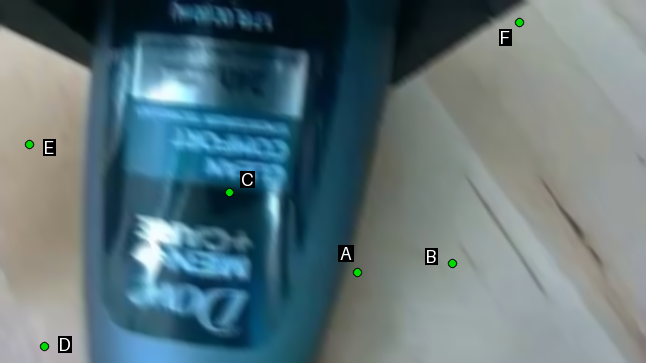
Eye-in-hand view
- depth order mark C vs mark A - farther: Mark A
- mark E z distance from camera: 9.7 centimetres
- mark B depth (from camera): 9.3 centimetres
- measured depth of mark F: 10.5 centimetres
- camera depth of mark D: 8.9 centimetres
